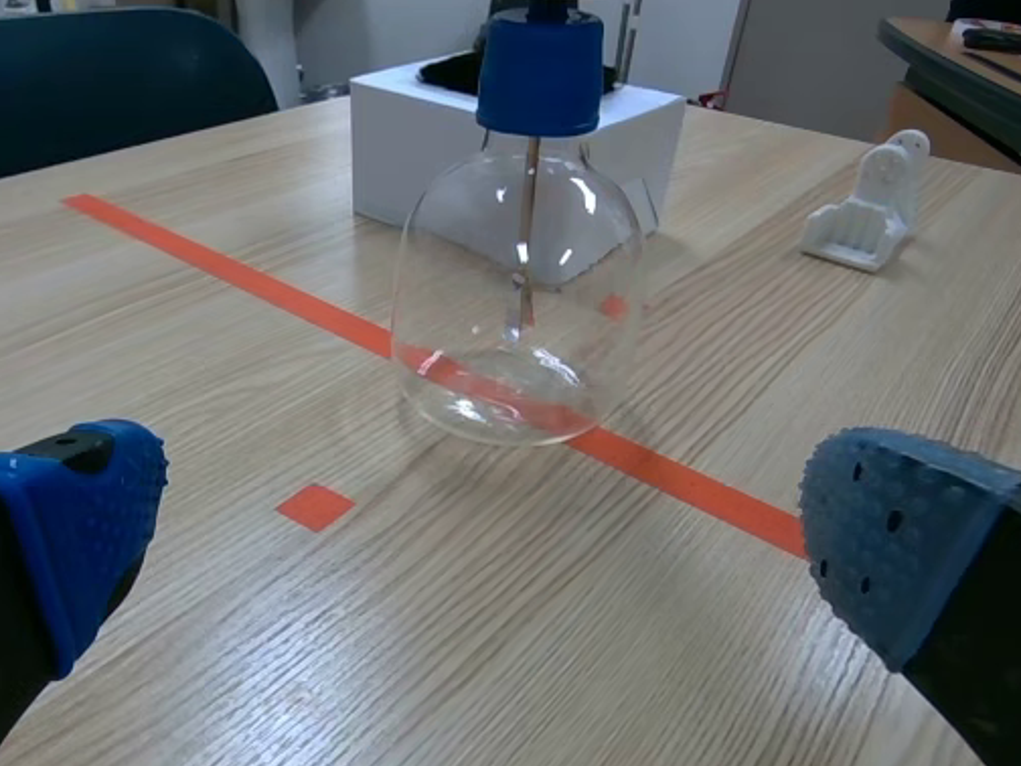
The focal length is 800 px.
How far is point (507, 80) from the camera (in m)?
0.245
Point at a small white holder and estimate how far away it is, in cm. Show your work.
Location: (861, 209)
Endpoints: (829, 261), (929, 149)
Span in the image = √((929 − 829)² + (261 − 149)²) = 150 px
True span ≈ 8.1 cm
Distance = focal length × true span ÷ span in the image = 800 × 8.1 ÷ 150 = 43.2 cm
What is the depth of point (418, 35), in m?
2.460
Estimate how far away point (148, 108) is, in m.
0.630
